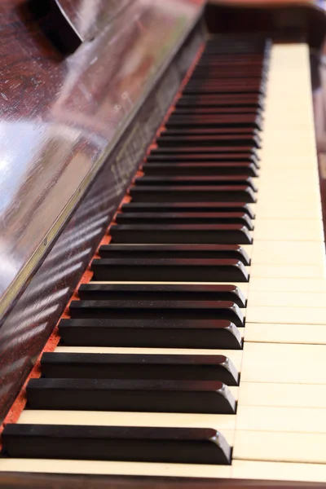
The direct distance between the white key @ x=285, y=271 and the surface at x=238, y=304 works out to 4.6 cm.
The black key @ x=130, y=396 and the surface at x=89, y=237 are 14.5 cm apart.
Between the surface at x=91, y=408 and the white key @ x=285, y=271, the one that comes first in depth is the surface at x=91, y=408.
